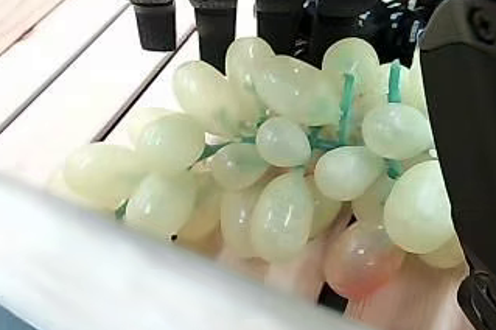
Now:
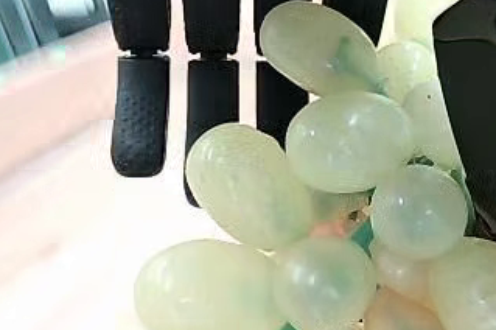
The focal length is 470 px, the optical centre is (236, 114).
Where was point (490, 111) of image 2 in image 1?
on the gripper
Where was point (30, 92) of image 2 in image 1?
out of view
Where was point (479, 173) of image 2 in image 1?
on the gripper
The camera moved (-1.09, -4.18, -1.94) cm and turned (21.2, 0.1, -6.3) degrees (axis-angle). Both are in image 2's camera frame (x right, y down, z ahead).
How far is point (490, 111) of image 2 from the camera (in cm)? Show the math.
Match in image 1: it moves with the camera, so can't triangulate
Estimated depth: about 6.7 cm
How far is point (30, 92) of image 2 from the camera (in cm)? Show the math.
Match in image 1: out of view, so can't triangulate
Estimated depth: about 34.0 cm
